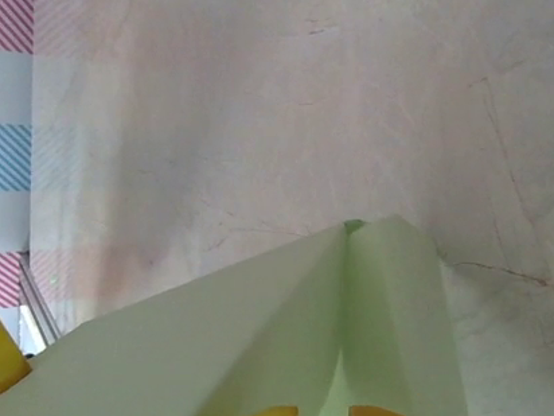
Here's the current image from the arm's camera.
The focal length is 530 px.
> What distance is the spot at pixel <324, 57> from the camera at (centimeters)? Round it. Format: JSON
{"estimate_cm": 20}
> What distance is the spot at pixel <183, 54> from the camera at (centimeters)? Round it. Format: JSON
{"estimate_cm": 30}
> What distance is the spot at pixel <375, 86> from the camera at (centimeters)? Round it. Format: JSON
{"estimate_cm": 18}
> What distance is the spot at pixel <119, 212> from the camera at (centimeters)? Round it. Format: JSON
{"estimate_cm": 40}
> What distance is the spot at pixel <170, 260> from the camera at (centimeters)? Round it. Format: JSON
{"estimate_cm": 33}
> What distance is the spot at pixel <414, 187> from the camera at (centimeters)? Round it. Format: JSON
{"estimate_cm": 17}
